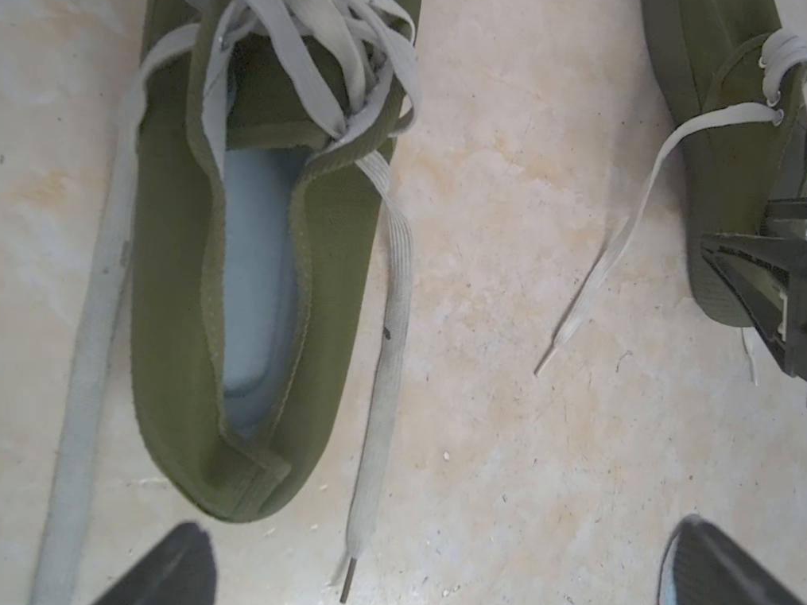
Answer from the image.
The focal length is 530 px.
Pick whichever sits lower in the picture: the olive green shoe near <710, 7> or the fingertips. The fingertips
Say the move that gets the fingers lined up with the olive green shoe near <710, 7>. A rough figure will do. 17 cm right; 6 cm up
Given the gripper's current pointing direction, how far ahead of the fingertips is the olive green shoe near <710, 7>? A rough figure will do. Around 28 cm
